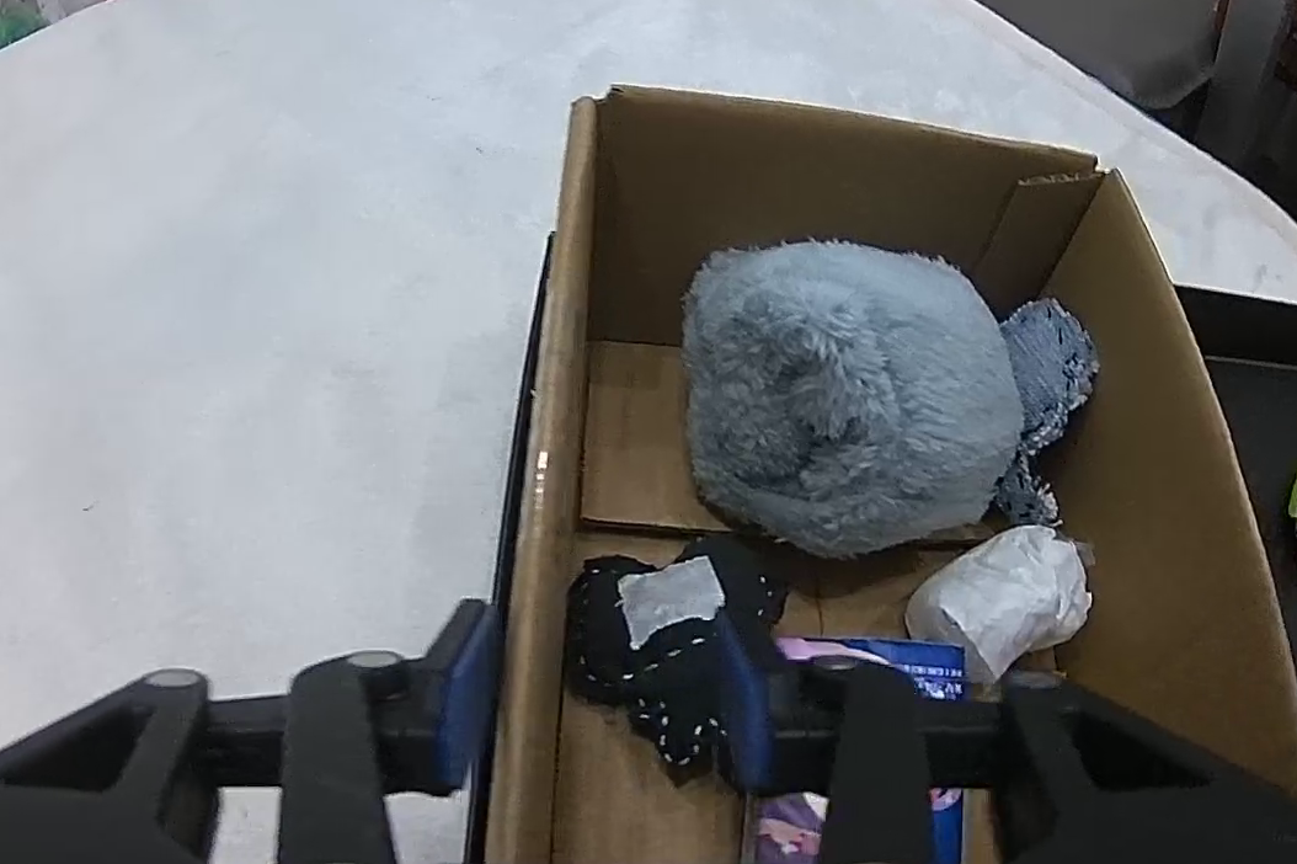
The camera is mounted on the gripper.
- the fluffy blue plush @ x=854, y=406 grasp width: 86 millimetres
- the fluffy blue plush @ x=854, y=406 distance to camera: 202 millimetres
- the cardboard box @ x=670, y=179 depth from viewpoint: 245 millimetres
